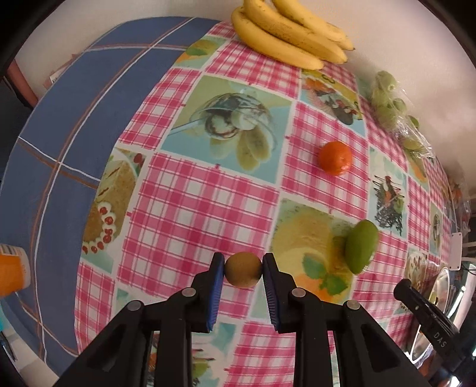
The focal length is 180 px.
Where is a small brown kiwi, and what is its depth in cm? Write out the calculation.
Location: (243, 268)
Opposite edges: (243, 251), (243, 288)
Apparent size = 288 - 251 = 37 px
Actual size ≈ 2.4 cm
Distance from the camera = focal length * actual size / apparent size = 180 * 2.4 / 37 = 11.7 cm
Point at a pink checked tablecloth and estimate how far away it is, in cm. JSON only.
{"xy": [190, 214], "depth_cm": 15.1}
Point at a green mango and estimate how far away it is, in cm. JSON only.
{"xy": [361, 246], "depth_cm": 14.7}
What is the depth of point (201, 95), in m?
0.171
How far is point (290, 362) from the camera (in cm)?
14.1
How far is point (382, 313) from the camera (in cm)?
17.3
